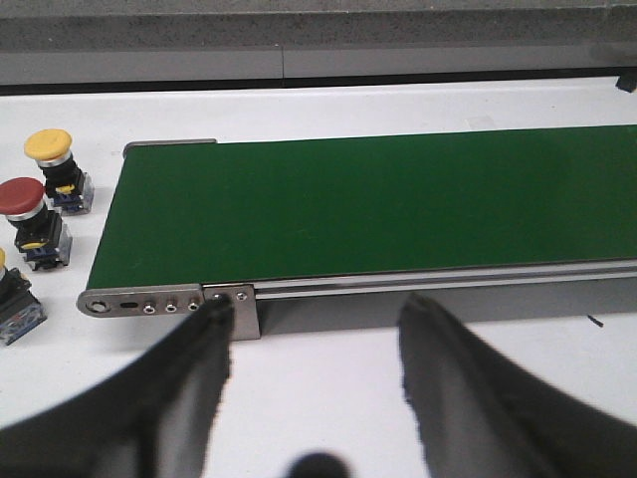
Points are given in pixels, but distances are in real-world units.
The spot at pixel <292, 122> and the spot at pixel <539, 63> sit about 33 cm from each other.
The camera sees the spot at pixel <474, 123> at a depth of 56 cm.
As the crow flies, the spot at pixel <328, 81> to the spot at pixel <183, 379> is 57 cm.
